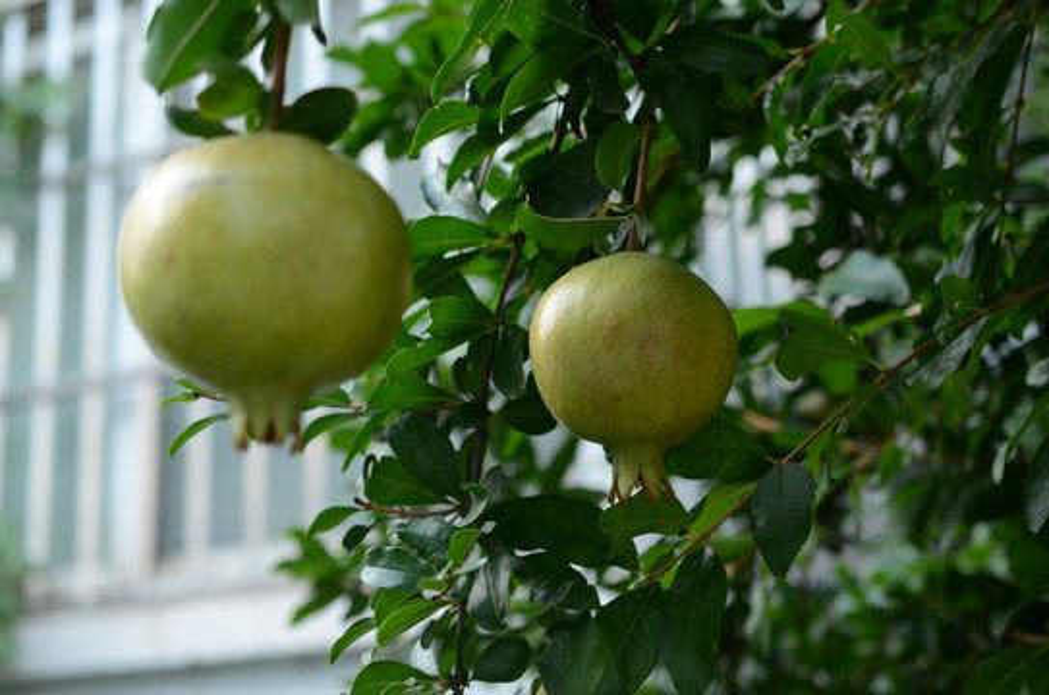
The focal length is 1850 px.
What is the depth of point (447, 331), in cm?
73.2
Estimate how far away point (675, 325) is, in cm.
59.0
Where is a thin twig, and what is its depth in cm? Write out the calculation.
Position in the image: (491, 360)
Opposite edges: (472, 481), (518, 232)
Size in pixels = sqrt((518 - 472)^2 + (481 - 232)^2) = 253 px
True size ≈ 9.9 cm
Depth = focal length * true size / size in pixels = 1850 * 9.9 / 253 = 72.4 cm
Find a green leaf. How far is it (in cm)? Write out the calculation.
Position in the image: (553, 528)
Opposite edges: (489, 510), (611, 543)
Size in pixels = sqrt((611 - 489)^2 + (543 - 510)^2) = 126 px
True size ≈ 4.9 cm
Depth = focal length * true size / size in pixels = 1850 * 4.9 / 126 = 71.9 cm
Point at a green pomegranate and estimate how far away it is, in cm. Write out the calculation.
Position in the image: (265, 273)
Opposite edges: (180, 153), (339, 381)
Size in pixels = sqrt((339 - 180)^2 + (381 - 153)^2) = 278 px
True size ≈ 7.7 cm
Depth = focal length * true size / size in pixels = 1850 * 7.7 / 278 = 51.2 cm
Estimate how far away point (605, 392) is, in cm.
59.1
